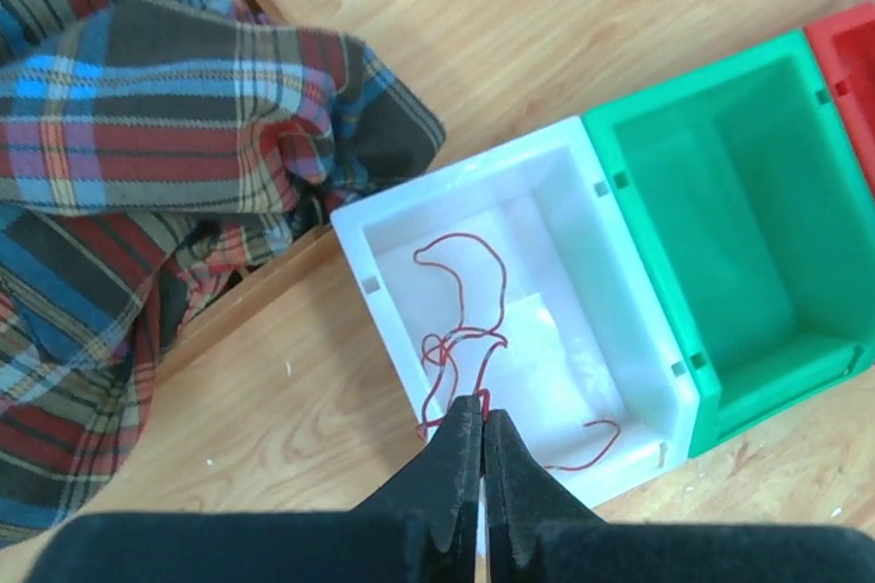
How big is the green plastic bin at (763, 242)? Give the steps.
Actual size ≈ 18.3 cm
Edge pixels: (688, 75), (811, 395)
Size in the image = √((811 - 688)² + (395 - 75)²) = 343 px
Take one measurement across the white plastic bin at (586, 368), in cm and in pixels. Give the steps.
Actual size ≈ 18.3 cm
Edge pixels: (453, 164), (599, 504)
Size in the image = √((599 - 453)² + (504 - 164)²) = 370 px
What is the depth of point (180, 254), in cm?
24.6
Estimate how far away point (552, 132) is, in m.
0.272
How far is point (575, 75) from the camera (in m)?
0.355
